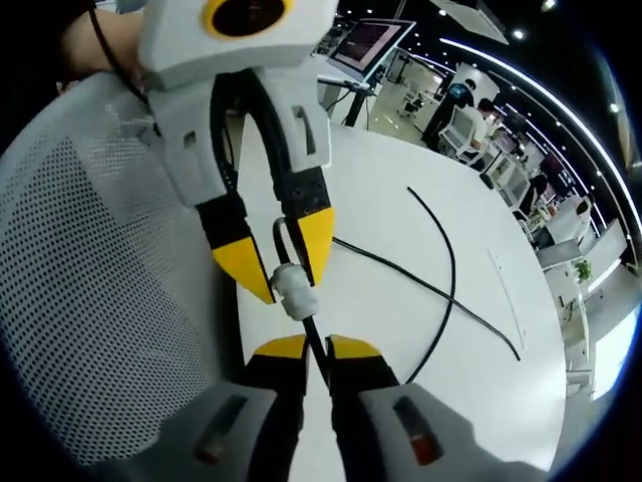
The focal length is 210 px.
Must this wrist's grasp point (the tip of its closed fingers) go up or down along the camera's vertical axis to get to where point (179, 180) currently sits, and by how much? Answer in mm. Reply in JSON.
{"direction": "up", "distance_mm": 89}

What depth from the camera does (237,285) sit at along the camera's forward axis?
22.4 centimetres

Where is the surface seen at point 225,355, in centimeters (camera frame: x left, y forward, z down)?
(10.1, 18.3, 11.7)

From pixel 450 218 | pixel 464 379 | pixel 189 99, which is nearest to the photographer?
pixel 189 99

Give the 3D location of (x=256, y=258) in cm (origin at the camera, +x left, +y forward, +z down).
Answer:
(3.3, 10.1, 0.7)

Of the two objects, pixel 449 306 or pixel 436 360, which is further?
pixel 449 306

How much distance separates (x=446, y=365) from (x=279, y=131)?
0.34 metres

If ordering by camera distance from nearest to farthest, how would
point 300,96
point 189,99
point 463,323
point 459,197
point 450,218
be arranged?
point 189,99
point 300,96
point 463,323
point 450,218
point 459,197

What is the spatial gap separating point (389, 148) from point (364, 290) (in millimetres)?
479

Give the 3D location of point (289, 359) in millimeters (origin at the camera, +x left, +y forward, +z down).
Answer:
(14, 82, 51)

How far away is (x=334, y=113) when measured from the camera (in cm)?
180.0

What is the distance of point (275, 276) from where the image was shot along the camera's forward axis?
0.11 m

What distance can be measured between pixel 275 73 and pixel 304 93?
0.057ft

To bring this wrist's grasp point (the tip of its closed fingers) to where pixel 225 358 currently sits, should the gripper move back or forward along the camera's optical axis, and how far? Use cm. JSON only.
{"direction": "forward", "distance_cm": 5.5}

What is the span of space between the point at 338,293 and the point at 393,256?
0.390 feet

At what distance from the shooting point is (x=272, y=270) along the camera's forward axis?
248 mm

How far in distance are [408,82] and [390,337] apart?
6.15m

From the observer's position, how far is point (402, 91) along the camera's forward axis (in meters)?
4.11

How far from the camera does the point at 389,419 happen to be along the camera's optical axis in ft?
0.15

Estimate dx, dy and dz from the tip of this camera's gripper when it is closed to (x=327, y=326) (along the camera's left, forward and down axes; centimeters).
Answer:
(-0.2, 10.3, 3.2)

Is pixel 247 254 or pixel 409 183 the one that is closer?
pixel 247 254

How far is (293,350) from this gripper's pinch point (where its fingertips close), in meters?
0.04

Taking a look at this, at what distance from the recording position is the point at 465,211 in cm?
51.0

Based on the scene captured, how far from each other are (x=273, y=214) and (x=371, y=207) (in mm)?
177

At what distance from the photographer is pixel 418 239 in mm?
363

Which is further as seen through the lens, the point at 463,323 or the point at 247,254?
the point at 463,323

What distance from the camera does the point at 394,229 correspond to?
35.6 centimetres
